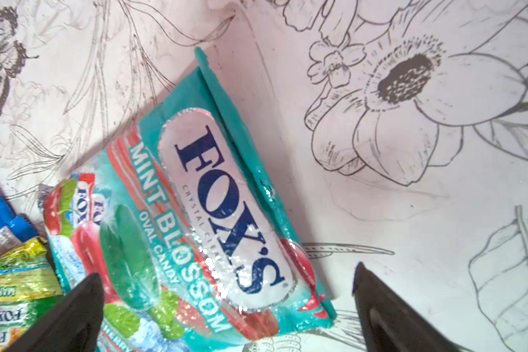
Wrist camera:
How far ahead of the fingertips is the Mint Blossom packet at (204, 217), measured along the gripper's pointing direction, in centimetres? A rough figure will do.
around 3 cm
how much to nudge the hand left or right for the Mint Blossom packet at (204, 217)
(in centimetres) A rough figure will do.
1 cm left
